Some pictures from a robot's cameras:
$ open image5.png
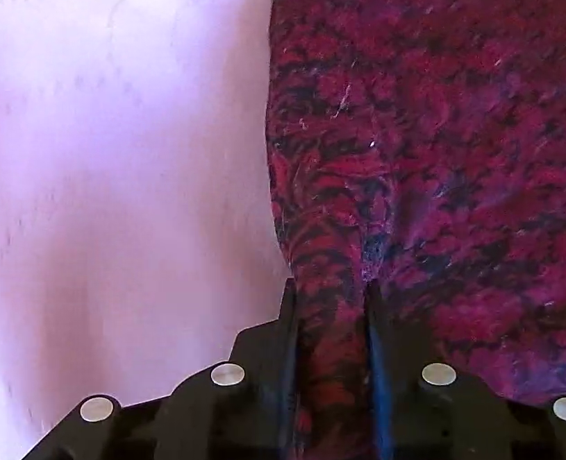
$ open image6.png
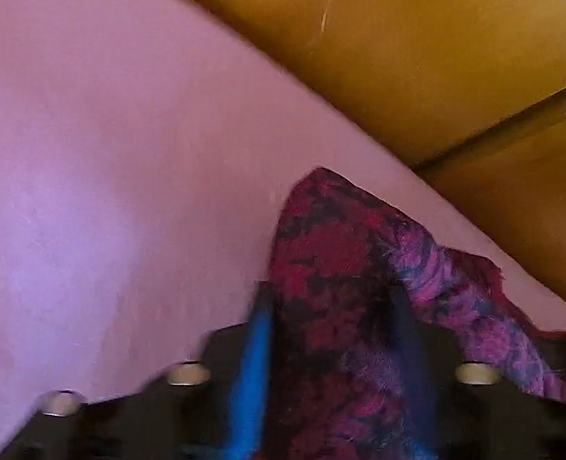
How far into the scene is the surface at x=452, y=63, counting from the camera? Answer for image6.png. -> 22.3 cm
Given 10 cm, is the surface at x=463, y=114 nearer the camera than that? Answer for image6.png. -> no
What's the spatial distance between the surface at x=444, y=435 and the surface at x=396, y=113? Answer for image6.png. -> 23.5 cm
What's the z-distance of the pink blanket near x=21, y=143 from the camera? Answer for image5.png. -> 14.7 cm
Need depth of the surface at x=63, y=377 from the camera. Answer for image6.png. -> 10.6 cm
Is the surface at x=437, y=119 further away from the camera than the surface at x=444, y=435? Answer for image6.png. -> yes
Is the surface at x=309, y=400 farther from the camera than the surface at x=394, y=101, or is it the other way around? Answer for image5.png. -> the surface at x=394, y=101
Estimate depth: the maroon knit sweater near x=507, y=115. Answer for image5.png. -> 17.5 cm
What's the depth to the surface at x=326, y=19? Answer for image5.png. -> 18.3 cm
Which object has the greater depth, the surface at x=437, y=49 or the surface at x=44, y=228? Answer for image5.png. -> the surface at x=437, y=49
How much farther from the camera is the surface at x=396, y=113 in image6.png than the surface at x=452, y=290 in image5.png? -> 13.1 cm
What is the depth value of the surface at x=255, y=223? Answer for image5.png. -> 15.3 cm
